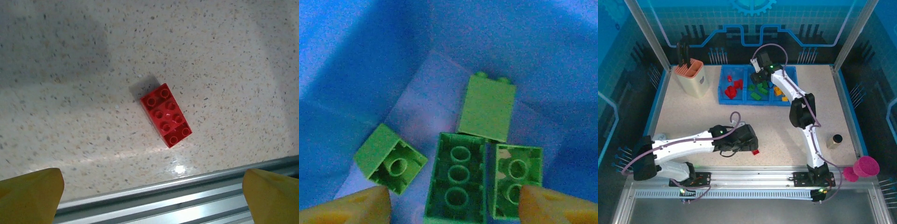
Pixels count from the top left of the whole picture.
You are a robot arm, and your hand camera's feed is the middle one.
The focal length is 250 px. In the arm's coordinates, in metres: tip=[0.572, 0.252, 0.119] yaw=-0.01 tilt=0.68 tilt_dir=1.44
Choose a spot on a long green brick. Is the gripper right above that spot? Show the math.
Long green brick: pixel (455, 173)
Going straight down, the gripper lands at: (446, 186)
Error right in the picture ≈ 0.006 m
Error up in the picture ≈ 0.006 m
Picture right, in the arm's axes = (cos(yaw), sin(yaw)) = (cos(-0.01), sin(-0.01)) = (1.000, -0.010)
Picture up, in the arm's axes = (-sin(yaw), cos(yaw)) = (0.010, 1.000)
Move = error right × picture right + error up × picture up = 0.006 × (1.000, -0.010) + 0.006 × (0.010, 1.000) = (0.006, 0.006) m
New position = tip + move = (0.572, 0.252) + (0.006, 0.006) = (0.578, 0.258) m
Length of the move = √(0.006² + 0.006²) = 0.008 m
Lined up (within 0.02 m)? 0.008 < 0.02, so yes
